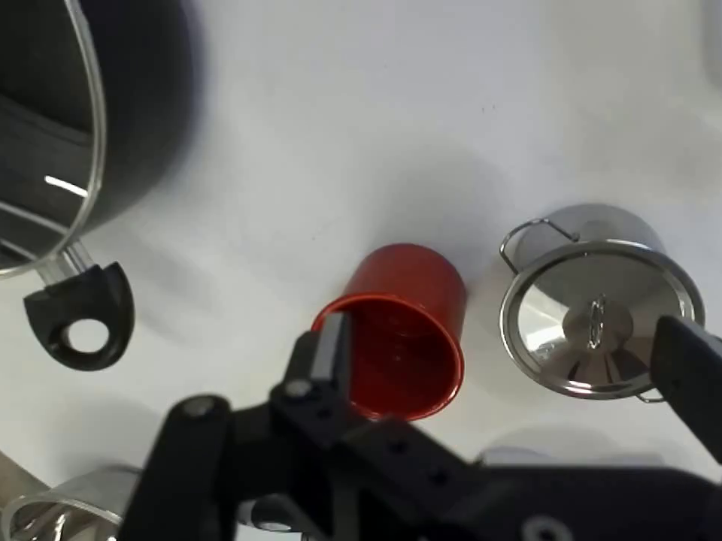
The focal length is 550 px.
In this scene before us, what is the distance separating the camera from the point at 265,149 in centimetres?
37.0

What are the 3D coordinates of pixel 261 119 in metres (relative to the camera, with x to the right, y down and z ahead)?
(-0.064, -0.097, 0.361)

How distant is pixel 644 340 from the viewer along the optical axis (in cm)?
28.0

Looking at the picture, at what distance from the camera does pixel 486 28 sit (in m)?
0.297

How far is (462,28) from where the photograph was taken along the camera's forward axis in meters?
0.300

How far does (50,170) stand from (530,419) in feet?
1.332

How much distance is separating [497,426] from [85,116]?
37.7cm

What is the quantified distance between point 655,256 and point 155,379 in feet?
1.397

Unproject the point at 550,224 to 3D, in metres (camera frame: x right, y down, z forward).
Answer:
(0.109, -0.027, 0.310)

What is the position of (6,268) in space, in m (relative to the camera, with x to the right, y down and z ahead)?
(-0.202, -0.001, 0.330)

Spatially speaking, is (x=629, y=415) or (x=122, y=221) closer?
(x=629, y=415)

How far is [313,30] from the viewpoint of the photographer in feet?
1.066

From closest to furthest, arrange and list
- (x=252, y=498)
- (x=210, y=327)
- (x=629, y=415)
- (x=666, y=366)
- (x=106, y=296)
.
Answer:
1. (x=252, y=498)
2. (x=666, y=366)
3. (x=106, y=296)
4. (x=629, y=415)
5. (x=210, y=327)

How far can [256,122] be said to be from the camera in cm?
36.2

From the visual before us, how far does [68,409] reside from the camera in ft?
1.864

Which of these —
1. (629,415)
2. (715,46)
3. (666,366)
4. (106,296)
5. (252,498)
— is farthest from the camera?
(629,415)

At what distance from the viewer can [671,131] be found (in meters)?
0.292

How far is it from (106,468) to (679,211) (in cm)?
59.0

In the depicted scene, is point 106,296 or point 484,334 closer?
point 106,296

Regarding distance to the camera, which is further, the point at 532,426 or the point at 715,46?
the point at 532,426

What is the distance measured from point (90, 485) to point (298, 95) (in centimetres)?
45.4

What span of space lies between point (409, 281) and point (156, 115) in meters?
0.173

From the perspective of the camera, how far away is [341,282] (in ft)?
1.319
